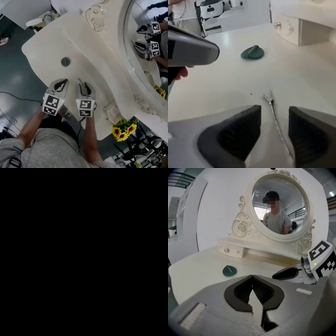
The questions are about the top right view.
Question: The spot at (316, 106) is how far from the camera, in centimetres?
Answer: about 11.6 centimetres

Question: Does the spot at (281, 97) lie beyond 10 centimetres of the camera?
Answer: yep

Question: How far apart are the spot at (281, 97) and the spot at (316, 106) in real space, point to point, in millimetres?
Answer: about 49 millimetres

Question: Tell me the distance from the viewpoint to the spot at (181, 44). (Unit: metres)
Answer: about 0.092 metres

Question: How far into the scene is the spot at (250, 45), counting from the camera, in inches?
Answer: about 11.1 inches

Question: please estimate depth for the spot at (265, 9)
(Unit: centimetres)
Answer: about 95.5 centimetres

